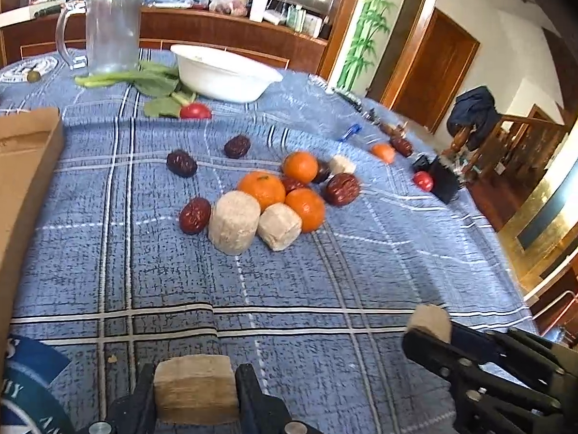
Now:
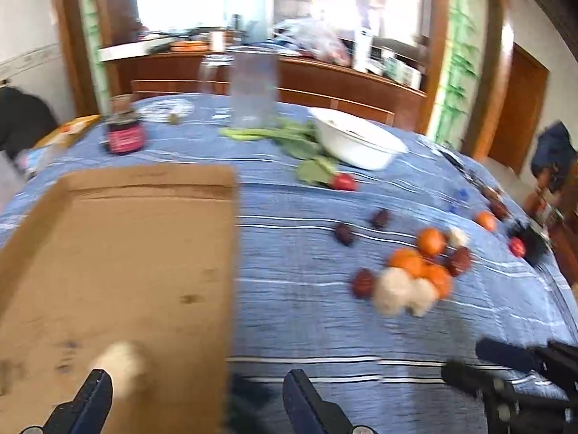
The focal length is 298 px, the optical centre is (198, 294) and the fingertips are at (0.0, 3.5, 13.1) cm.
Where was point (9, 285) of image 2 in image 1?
out of view
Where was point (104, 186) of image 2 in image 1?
out of view
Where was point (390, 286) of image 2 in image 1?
[226, 213]
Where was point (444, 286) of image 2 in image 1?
[313, 213]
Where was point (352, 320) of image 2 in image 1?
[177, 260]
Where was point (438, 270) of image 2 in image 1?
[305, 195]
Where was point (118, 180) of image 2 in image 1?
out of view
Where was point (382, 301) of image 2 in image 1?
[218, 234]
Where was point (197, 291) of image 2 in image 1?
out of view
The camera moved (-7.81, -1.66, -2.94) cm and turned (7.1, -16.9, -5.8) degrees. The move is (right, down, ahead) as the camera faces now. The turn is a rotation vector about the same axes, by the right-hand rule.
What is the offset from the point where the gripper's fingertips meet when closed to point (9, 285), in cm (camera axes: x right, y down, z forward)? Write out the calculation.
Match in image 1: out of view, so can't triangulate
Depth ~ 23.6 cm
Right of the camera ~ -17.4 cm
Down from the camera ~ -0.8 cm
From the fingertips = (right, down, depth) - fingertips = (-17.4, -0.8, 23.6) - (0.0, 3.5, 13.1) = (-17.4, -4.3, 10.5) cm
Between the fingers? no
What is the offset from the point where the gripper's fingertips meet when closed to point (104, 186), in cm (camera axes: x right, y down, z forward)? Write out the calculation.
Match in image 1: out of view, so can't triangulate
Depth ~ 31.0 cm
Right of the camera ~ -10.6 cm
Down from the camera ~ -12.2 cm
From the fingertips = (right, down, depth) - fingertips = (-10.6, -12.2, 31.0) - (0.0, 3.5, 13.1) = (-10.6, -15.7, 17.9) cm
Between the fingers? no
